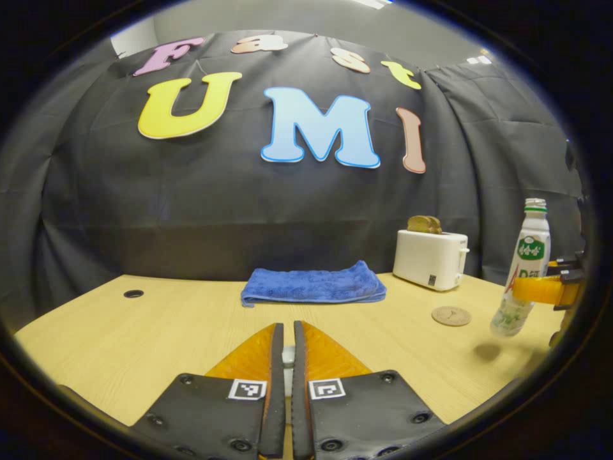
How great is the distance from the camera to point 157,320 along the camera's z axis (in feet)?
0.942

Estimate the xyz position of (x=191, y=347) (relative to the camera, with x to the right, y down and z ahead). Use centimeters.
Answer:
(-17.6, 21.2, 23.3)

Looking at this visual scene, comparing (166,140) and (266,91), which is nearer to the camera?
(166,140)

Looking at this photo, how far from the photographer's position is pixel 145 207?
17.73 inches

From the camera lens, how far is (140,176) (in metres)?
0.433

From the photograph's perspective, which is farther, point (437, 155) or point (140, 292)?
point (437, 155)

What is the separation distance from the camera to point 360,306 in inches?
16.76

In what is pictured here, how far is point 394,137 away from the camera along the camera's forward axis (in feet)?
2.080

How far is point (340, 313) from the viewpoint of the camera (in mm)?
397

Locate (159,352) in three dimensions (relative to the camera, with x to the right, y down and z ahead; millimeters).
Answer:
(-218, 215, 195)

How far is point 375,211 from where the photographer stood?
2.070 ft

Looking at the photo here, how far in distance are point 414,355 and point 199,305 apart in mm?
447

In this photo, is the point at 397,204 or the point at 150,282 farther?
the point at 397,204

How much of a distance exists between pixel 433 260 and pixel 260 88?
785 mm

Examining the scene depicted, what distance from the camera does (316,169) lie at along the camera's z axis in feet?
1.862

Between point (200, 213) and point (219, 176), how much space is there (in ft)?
0.417

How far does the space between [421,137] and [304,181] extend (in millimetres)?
580
